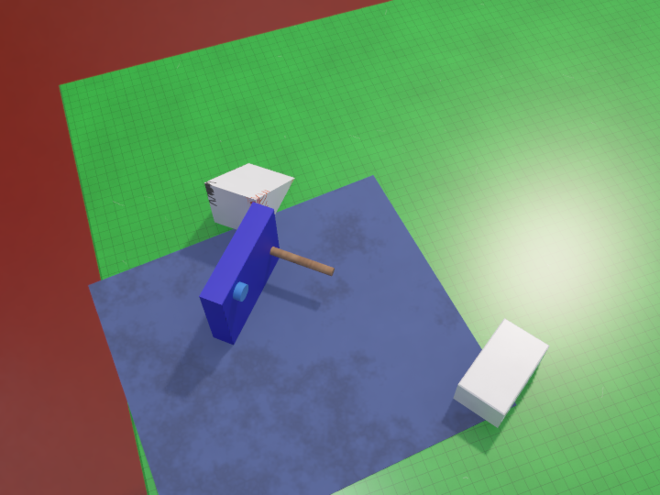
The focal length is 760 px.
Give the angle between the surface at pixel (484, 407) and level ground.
89°.
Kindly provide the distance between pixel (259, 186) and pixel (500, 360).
11 in.
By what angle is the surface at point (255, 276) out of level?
90°.
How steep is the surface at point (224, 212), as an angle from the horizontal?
90°.
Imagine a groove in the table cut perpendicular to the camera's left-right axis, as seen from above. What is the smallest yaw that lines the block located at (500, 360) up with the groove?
39°.
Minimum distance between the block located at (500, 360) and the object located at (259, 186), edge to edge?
9 in.
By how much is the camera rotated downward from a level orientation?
58°.
